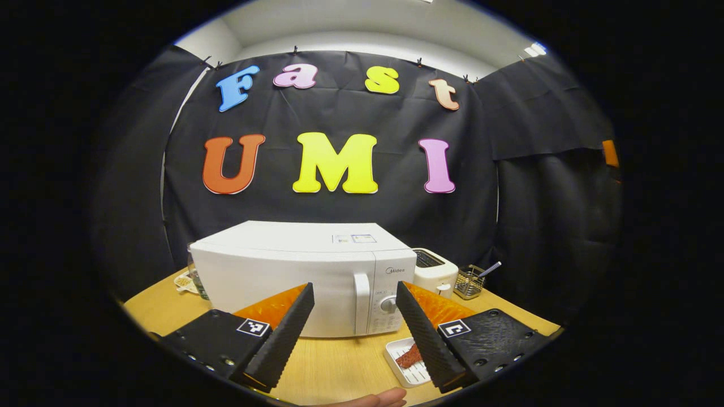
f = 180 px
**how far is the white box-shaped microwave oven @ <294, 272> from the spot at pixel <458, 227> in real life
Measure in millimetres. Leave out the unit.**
787

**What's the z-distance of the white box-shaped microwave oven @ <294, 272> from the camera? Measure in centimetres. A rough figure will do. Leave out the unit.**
24

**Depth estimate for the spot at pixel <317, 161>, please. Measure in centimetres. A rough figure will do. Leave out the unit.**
70

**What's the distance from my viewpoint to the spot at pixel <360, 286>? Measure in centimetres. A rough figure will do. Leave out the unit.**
24

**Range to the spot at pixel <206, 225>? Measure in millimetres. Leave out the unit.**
574

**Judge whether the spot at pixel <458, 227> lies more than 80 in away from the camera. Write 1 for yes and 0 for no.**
0

